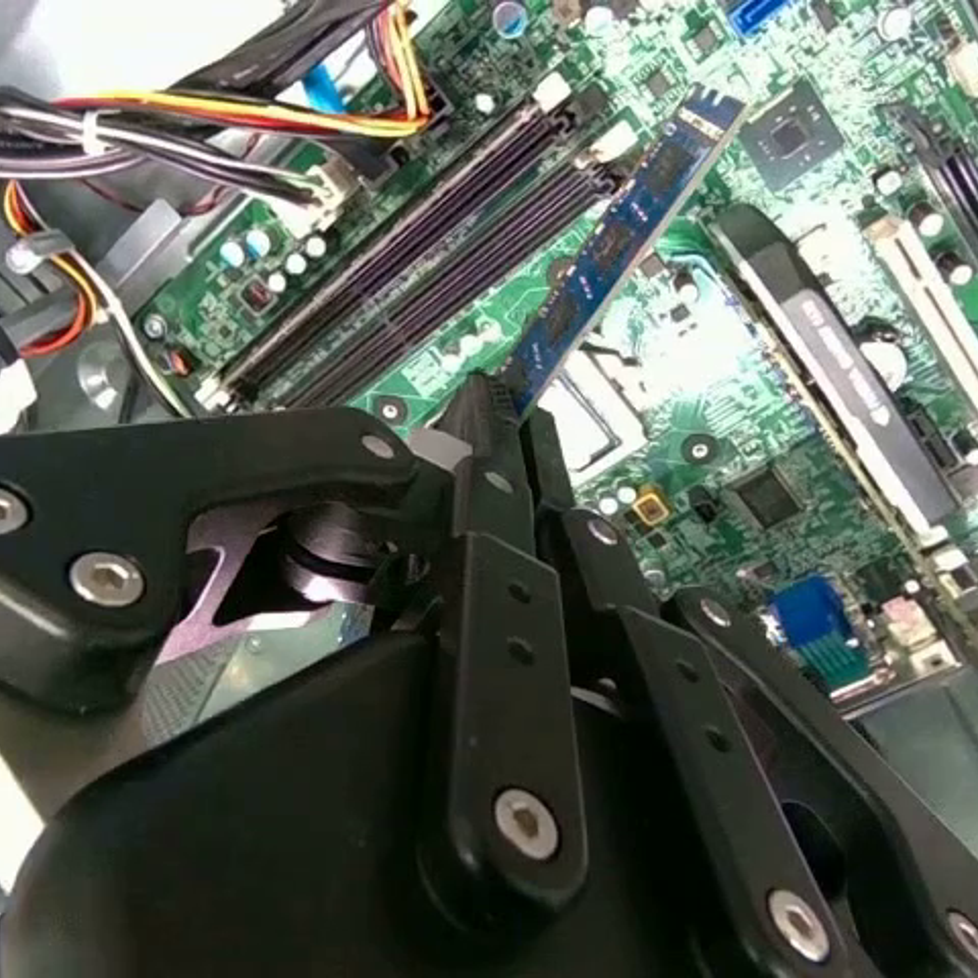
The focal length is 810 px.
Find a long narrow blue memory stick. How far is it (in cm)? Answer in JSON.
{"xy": [699, 131], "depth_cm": 14.5}
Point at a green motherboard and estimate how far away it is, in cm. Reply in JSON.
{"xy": [736, 490], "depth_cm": 27.6}
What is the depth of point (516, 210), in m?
0.235
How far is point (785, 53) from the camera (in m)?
0.211
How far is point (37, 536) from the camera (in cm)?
7.4
